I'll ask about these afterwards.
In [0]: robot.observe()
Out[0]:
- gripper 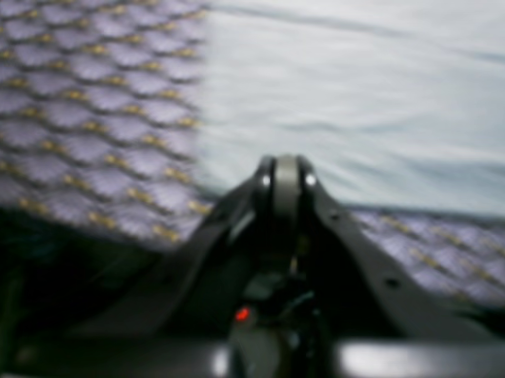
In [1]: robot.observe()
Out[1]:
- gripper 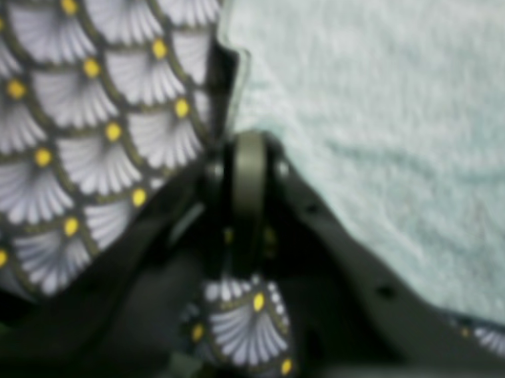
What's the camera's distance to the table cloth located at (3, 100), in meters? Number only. 0.129
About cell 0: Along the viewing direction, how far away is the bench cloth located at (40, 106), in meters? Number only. 0.205
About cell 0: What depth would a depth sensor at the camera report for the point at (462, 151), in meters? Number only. 0.229
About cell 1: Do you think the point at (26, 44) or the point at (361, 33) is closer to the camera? point at (26, 44)
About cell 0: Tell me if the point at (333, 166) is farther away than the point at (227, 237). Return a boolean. True
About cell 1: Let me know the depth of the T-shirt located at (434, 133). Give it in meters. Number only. 0.168
